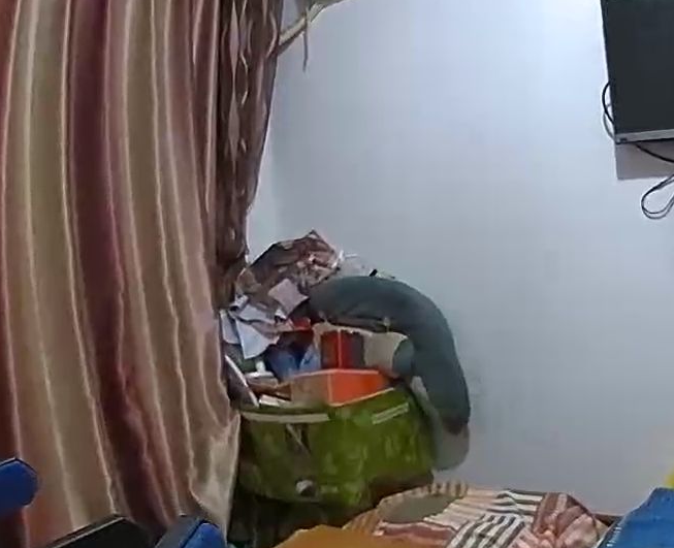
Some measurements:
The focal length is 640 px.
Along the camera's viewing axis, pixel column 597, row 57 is 1.7 m out.
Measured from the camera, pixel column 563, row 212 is 1.8 m away.
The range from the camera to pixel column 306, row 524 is 1.9 m.
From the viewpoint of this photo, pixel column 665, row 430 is 1.6 m away.
